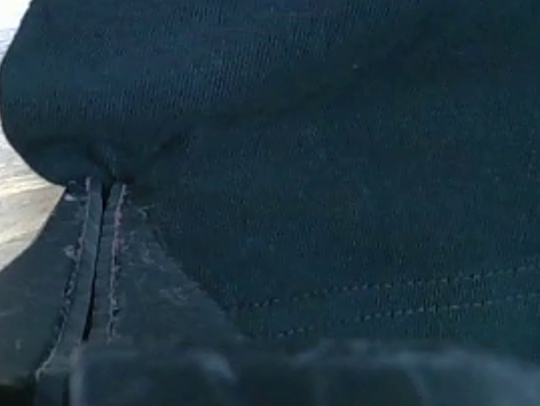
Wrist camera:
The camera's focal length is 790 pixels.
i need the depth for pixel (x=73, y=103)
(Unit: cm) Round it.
13 cm.
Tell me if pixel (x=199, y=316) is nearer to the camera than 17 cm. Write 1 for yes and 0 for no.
1
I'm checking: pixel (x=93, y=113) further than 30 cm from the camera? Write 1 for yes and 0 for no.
0
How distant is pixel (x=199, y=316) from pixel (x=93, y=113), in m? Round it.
approx 0.06 m
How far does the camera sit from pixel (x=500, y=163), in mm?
155 mm from the camera.
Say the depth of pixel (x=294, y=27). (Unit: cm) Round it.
Maybe 13 cm.
